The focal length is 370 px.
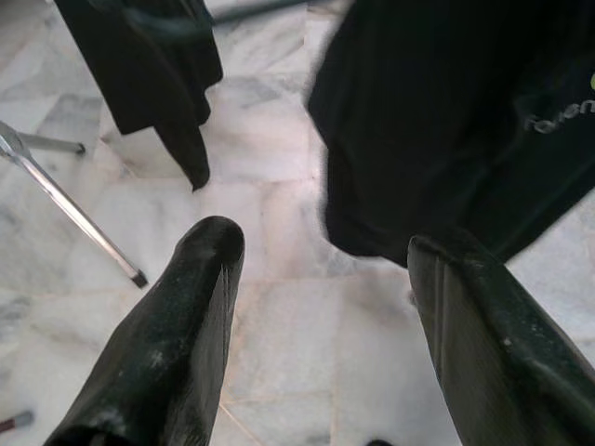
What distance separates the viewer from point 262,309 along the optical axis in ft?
2.569

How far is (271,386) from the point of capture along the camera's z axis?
2.390 feet

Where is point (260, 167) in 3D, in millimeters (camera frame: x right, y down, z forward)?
(-90, -140, 914)

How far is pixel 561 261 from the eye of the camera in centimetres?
75.7

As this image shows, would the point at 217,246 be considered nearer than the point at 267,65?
Yes

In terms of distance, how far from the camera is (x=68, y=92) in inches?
42.78

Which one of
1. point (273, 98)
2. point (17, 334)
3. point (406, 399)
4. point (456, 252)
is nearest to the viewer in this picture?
point (456, 252)

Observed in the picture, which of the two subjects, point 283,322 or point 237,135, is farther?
point 237,135

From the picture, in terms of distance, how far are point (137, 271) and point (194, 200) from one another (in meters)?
0.208

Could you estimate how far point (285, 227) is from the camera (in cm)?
84.8

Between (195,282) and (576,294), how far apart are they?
34.60 inches

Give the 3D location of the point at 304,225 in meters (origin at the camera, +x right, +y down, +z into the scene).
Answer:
(0.015, 0.000, 0.846)

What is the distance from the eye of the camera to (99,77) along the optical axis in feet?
1.656

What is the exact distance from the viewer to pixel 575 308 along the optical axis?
28.29 inches

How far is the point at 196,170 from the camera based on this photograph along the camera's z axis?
78.2 cm

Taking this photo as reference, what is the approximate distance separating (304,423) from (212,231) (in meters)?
0.709

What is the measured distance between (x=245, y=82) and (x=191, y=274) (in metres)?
1.059

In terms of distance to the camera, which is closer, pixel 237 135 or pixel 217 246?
pixel 217 246

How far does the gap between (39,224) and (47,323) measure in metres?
0.249

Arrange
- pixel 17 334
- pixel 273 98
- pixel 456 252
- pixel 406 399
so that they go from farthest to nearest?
pixel 273 98, pixel 17 334, pixel 406 399, pixel 456 252

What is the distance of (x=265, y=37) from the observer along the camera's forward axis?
1106mm

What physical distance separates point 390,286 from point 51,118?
1018 millimetres

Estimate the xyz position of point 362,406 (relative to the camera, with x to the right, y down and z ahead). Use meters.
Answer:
(0.118, 0.333, 0.689)
